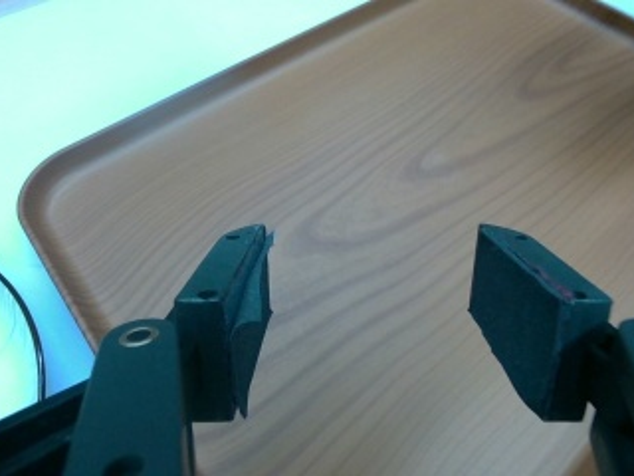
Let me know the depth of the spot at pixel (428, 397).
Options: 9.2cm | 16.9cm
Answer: 16.9cm
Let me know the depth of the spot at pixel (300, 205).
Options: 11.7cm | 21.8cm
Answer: 21.8cm
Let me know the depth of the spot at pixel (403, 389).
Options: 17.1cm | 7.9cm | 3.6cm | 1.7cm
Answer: 17.1cm
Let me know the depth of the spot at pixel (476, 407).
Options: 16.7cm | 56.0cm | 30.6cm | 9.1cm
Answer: 16.7cm
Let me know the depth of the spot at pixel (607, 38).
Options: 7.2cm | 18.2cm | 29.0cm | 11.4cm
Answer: 29.0cm
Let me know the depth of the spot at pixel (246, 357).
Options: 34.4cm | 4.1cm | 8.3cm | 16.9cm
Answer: 8.3cm
